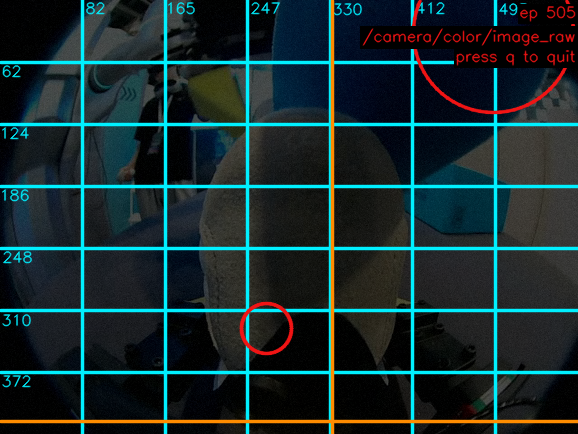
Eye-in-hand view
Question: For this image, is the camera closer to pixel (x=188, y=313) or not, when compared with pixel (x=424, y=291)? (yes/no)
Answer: yes

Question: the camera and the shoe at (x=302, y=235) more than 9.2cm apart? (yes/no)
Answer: no

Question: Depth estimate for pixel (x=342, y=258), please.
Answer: approximately 5.2cm

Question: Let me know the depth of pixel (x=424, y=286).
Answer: approximately 16.2cm

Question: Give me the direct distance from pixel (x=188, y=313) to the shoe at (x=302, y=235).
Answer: approximately 6.5cm

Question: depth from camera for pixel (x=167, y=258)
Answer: approximately 19.3cm

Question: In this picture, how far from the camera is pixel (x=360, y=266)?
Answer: approximately 5.3cm

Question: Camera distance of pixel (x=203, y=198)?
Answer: approximately 52.6cm

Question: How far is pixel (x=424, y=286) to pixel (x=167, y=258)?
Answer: approximately 30.0cm

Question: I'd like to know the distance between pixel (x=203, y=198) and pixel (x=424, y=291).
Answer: approximately 58.3cm

